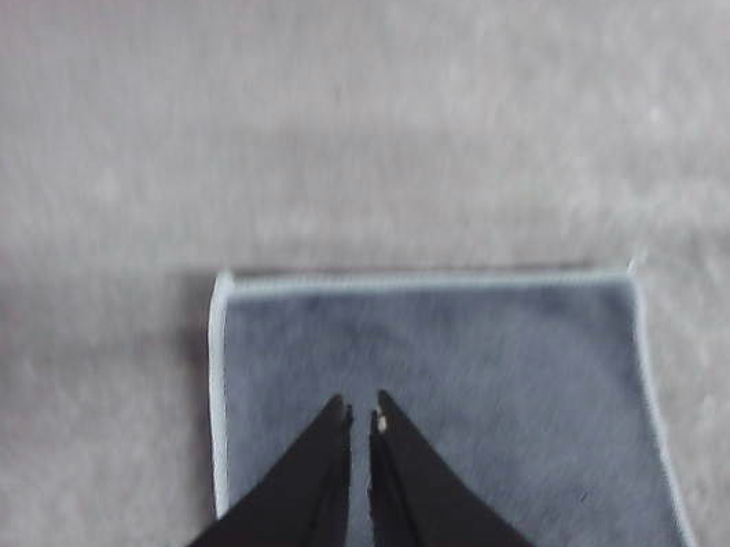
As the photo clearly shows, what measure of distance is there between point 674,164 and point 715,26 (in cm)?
20.5

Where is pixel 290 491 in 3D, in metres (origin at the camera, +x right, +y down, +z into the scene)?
(-0.010, 0.030, 0.088)

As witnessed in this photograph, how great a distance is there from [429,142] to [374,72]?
1.95 inches

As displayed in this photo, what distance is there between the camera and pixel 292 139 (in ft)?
1.002

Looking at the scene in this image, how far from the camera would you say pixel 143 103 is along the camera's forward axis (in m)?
0.274

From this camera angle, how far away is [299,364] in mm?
267

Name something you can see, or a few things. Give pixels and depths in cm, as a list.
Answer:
- cloth (451, 377): 30.2 cm

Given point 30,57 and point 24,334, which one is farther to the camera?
point 30,57

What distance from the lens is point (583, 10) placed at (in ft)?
1.553

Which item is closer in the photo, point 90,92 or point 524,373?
point 90,92

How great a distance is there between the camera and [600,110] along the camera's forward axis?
43.7cm

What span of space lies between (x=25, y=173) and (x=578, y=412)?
283 millimetres

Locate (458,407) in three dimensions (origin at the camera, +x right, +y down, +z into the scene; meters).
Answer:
(0.044, 0.064, 0.298)

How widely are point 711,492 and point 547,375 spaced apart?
0.126m

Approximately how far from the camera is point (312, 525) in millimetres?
79

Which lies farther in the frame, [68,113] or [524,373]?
[524,373]

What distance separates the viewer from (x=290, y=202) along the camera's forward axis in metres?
0.293

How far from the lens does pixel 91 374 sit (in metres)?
0.228
